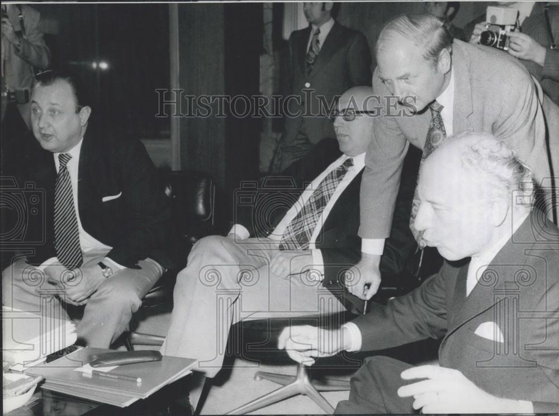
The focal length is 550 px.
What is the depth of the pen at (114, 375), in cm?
146.5
